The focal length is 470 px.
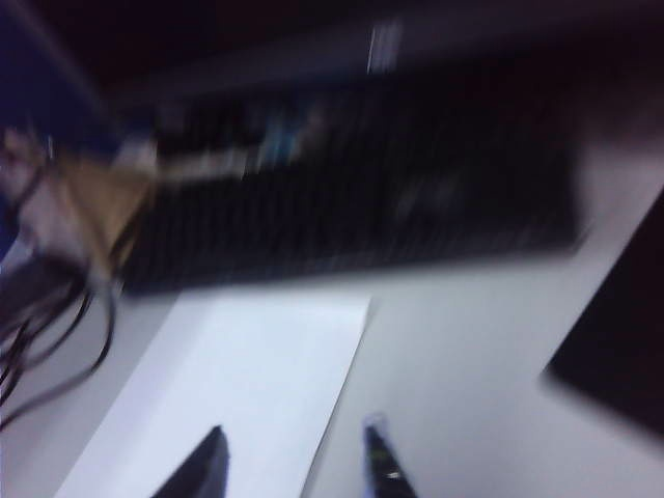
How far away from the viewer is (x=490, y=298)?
34.3cm

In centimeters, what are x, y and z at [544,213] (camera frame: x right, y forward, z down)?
(13.8, 31.8, -2.3)

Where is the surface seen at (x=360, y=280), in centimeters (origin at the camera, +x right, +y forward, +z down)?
(1.9, 39.8, 2.8)

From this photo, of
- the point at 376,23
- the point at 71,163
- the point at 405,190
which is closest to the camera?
the point at 376,23

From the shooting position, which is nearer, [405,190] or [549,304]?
[549,304]

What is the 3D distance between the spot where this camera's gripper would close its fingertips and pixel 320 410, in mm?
254

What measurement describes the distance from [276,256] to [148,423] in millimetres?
170

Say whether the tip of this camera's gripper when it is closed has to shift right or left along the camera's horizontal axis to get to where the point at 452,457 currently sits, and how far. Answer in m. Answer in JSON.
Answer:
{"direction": "right", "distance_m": 0.078}

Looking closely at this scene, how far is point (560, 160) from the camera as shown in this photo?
329 millimetres

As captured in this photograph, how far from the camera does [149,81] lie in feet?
1.430

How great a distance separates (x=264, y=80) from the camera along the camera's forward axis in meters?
0.383

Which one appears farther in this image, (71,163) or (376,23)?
(71,163)

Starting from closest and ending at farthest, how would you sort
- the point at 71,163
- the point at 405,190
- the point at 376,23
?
the point at 376,23 → the point at 405,190 → the point at 71,163

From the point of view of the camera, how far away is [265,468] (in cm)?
32.5

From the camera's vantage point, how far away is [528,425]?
28.3cm

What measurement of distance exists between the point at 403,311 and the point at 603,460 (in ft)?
0.513

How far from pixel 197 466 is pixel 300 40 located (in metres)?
0.323

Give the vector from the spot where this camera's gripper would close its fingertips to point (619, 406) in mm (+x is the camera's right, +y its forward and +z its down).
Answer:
(170, 175, 54)

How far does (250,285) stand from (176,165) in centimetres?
21.5

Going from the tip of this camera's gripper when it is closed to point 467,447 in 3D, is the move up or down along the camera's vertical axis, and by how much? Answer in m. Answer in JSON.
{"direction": "down", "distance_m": 0.084}

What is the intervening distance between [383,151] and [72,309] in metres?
0.382

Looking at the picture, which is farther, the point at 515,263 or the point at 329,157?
the point at 329,157

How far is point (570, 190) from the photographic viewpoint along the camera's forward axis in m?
0.317

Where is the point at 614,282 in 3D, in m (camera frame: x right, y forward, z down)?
(0.184, 0.315, 0.023)

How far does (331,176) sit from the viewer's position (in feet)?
1.385

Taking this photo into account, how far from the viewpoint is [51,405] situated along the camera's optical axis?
441 millimetres

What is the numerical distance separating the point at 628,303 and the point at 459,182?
0.139 metres
